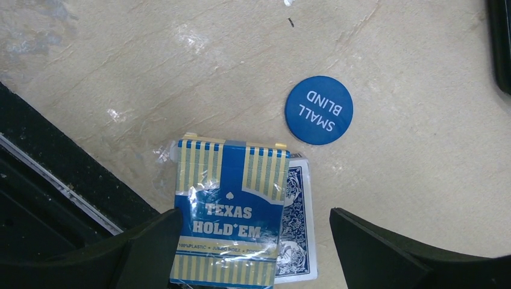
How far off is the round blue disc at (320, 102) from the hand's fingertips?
9.0 centimeters

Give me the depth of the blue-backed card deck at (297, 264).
18.7 centimeters

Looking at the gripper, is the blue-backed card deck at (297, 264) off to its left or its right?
right

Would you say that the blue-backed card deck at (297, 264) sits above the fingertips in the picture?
no

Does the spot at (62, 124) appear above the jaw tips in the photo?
yes

